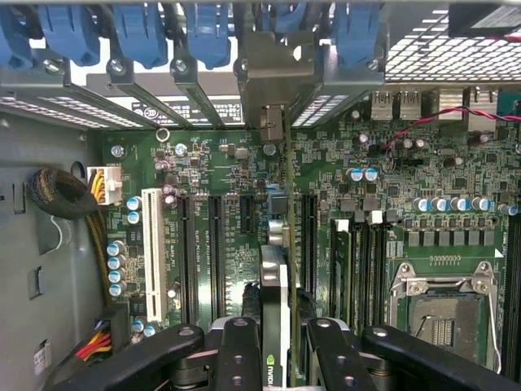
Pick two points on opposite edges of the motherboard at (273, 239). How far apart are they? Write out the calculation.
True size ≈ 27.4 cm
Edge pixels: (108, 236), (507, 245)
Apparent size = √((507 - 108)² + (245 - 236)²) = 399 px
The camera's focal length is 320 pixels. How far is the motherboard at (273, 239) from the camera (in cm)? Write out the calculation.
Depth = focal length · true size / apparent size = 320 · 27.4 / 399 = 22.0 cm
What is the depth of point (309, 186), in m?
0.21
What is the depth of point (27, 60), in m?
0.10
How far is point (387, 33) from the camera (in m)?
0.10
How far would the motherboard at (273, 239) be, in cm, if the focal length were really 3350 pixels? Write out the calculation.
Depth = focal length · true size / apparent size = 3350 · 27.4 / 399 = 230.1 cm
